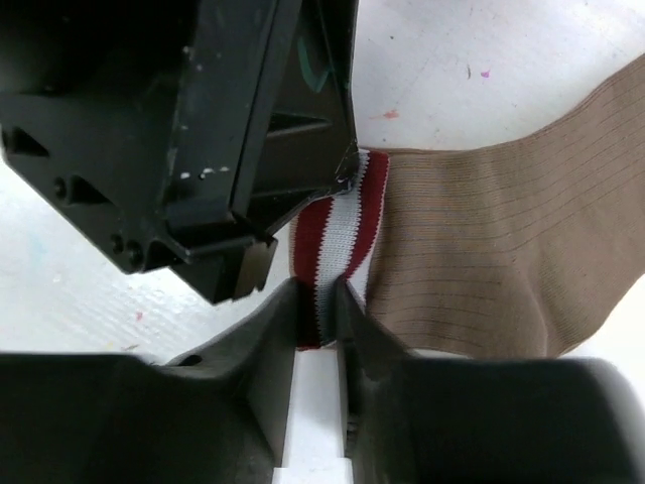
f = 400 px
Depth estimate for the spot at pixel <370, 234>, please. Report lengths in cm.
14.7 centimetres
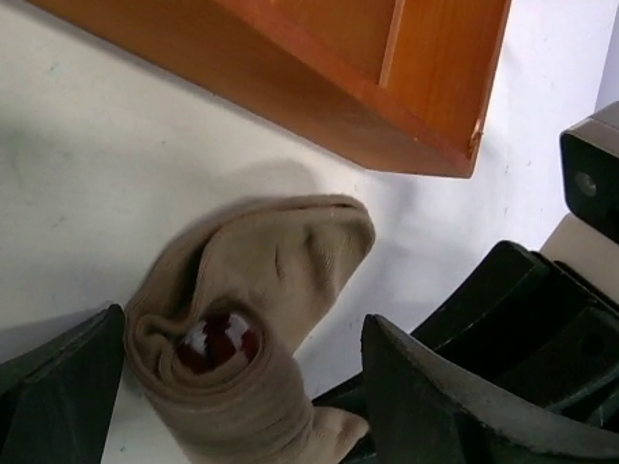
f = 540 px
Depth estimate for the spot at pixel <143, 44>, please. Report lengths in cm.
13.2 centimetres
